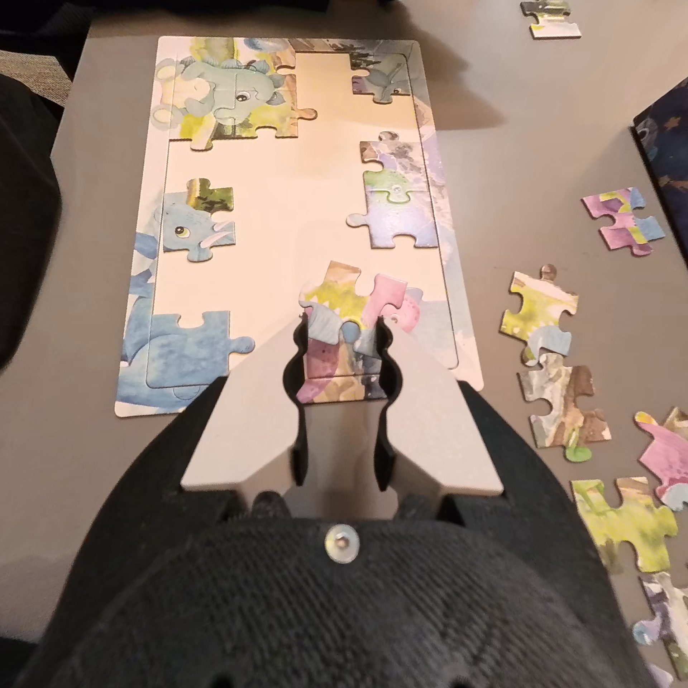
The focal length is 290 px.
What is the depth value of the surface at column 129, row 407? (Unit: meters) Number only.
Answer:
0.164
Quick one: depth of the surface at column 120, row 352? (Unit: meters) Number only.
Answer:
0.172
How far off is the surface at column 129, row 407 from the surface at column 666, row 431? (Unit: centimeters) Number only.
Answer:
31.9
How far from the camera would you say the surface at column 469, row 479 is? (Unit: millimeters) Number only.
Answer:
64
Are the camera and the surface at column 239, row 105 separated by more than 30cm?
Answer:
no
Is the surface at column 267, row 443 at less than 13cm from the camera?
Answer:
yes
